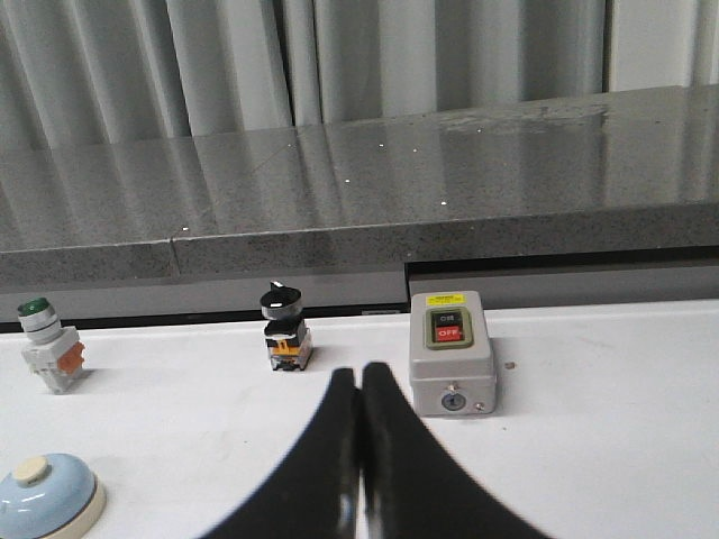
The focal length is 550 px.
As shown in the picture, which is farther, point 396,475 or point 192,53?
point 192,53

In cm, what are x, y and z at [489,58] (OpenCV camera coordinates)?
(20.8, -32.9, 91.6)

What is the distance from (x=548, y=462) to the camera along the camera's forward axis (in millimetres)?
335

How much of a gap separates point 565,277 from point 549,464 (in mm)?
198

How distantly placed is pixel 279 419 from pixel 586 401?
21.8 cm

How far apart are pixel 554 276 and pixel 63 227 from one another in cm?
50.6

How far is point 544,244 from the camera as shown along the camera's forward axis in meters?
0.470

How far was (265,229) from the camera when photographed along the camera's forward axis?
1.670ft

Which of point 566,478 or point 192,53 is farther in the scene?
point 192,53

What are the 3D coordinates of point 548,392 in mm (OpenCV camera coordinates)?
(131, 96, 392)

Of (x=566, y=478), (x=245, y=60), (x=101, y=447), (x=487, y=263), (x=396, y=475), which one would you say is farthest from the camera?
(x=245, y=60)

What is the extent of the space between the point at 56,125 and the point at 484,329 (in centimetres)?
94.7

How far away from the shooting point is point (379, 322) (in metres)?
0.517

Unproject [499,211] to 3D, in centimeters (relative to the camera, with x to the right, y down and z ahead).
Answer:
(11.8, -4.0, 47.9)

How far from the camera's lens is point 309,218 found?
0.524m

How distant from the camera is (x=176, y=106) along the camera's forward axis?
101.1cm

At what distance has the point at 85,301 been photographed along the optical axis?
0.563m

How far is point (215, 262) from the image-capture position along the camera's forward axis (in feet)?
1.711

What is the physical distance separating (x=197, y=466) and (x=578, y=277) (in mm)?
343

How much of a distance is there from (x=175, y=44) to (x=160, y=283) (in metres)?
0.579

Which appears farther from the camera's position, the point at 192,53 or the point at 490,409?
the point at 192,53

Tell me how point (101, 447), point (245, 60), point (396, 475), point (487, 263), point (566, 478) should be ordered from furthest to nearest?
point (245, 60)
point (487, 263)
point (101, 447)
point (566, 478)
point (396, 475)

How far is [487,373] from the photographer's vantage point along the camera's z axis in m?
0.365
